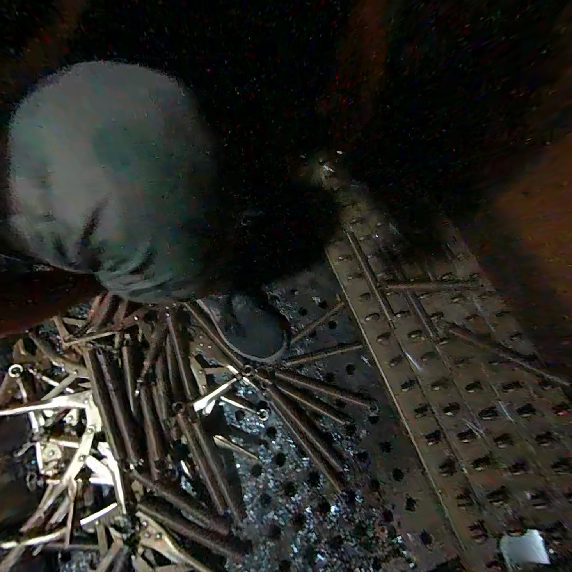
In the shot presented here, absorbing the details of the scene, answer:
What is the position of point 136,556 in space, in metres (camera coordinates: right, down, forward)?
(-0.241, 0.437, 0.425)

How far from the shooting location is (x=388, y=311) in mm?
499

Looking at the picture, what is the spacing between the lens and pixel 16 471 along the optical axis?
45.8 cm

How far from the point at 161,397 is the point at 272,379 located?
0.691 ft

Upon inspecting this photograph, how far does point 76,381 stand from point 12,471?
16.9 centimetres

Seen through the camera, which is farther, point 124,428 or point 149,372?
point 149,372

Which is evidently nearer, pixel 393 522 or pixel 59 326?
pixel 393 522

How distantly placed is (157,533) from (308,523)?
0.258 m

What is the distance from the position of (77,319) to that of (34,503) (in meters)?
0.317

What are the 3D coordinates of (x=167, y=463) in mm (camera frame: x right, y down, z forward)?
(-201, 300, 445)

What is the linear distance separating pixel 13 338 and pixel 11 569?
37.6cm

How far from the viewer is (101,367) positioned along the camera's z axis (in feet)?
1.590

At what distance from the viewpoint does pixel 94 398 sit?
0.467 metres

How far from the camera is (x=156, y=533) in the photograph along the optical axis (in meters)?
0.436

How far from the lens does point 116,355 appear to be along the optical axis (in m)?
0.501

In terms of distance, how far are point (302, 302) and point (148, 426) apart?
378mm

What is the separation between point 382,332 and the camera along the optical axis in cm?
49.6

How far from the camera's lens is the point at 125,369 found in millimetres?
493

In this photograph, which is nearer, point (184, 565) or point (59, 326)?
point (184, 565)

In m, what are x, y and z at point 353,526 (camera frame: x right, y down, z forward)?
(0.121, 0.432, 0.474)

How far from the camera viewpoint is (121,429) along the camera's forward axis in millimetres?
449
